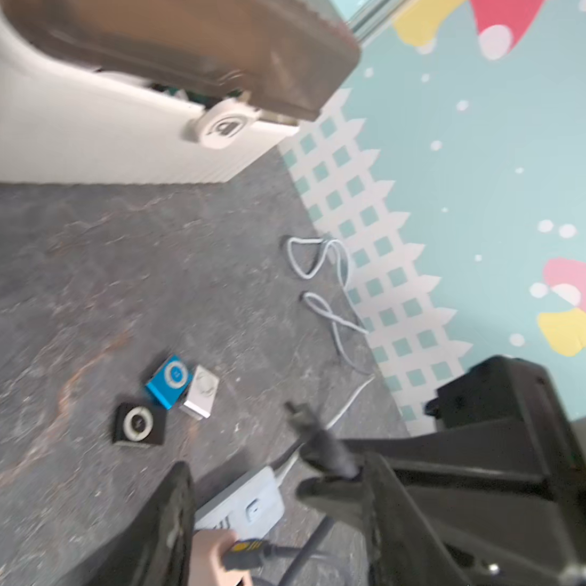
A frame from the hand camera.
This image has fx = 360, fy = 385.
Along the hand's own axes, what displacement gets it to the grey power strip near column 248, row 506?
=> left by 2.1 centimeters; down by 21.4 centimeters; forward by 13.0 centimeters
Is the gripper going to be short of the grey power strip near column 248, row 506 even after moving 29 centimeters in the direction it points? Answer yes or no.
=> no
